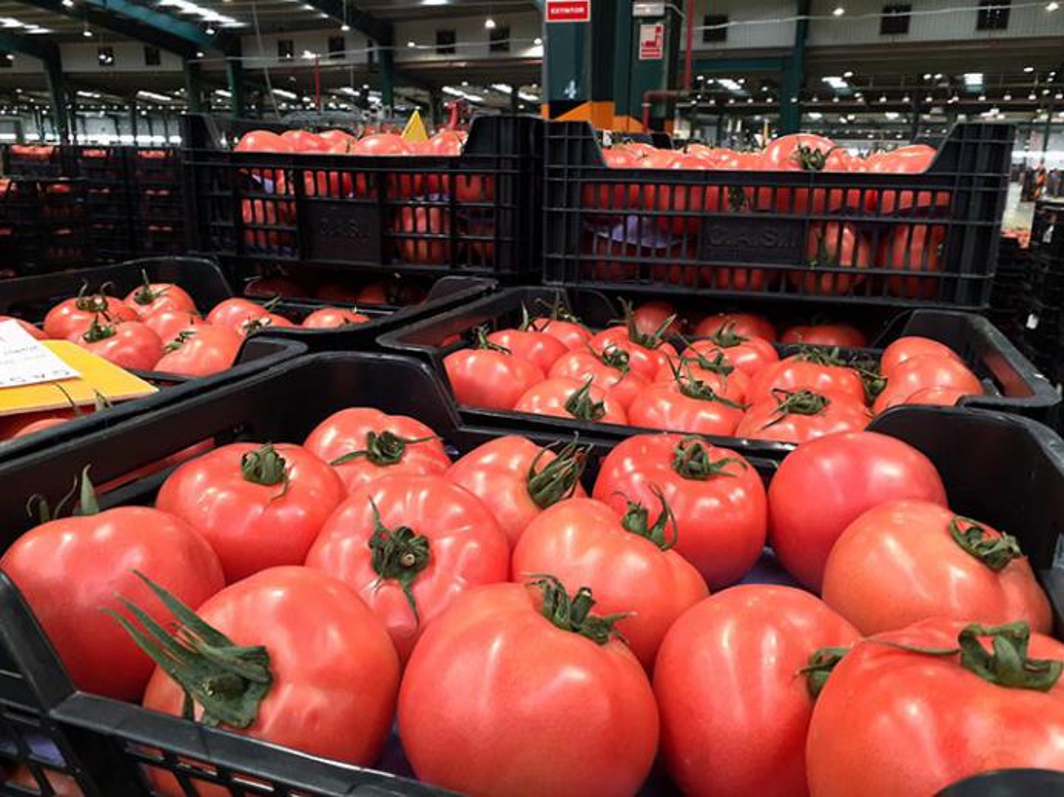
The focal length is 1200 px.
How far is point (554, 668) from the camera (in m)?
0.402
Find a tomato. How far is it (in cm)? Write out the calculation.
Pixel: (298, 669)
Endpoints: (156, 669), (397, 669)
Size in the image = 397 - 156 = 241 px
Physical size ≈ 8.4 cm
Depth = focal length · physical size / size in the image = 1200 · 8.4 / 241 = 41.8 cm
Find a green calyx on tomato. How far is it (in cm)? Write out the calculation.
Pixel: (202, 662)
Endpoints: (119, 597), (258, 709)
Size in the image = √((258 - 119)² + (709 - 597)²) = 179 px
Physical size ≈ 6.0 cm
Depth = focal length · physical size / size in the image = 1200 · 6.0 / 179 = 40.2 cm
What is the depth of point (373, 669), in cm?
42.5
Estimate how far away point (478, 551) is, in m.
0.481
